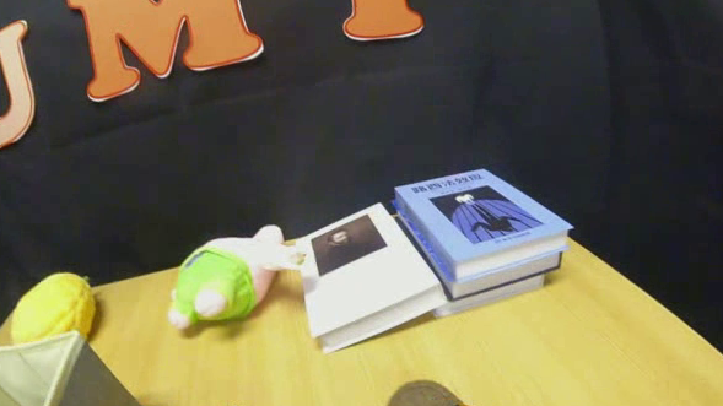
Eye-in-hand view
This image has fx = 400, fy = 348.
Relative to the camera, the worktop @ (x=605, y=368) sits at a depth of 13.2 in.
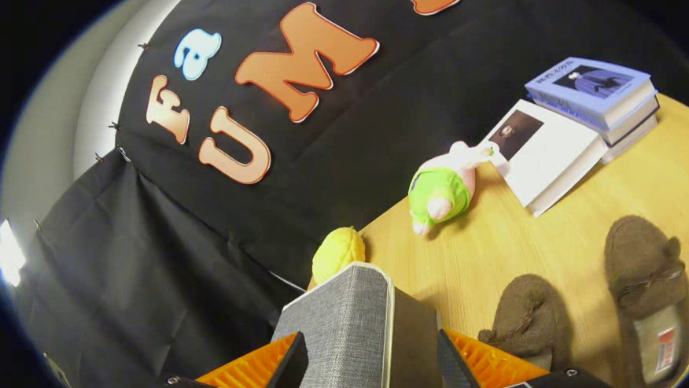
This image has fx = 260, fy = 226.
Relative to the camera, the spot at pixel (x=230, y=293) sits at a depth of 37.2 in.
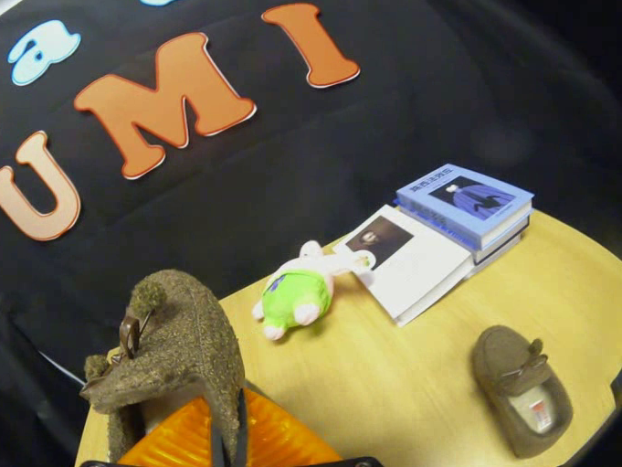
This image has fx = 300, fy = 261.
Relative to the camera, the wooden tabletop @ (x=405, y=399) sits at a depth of 12.7 in.
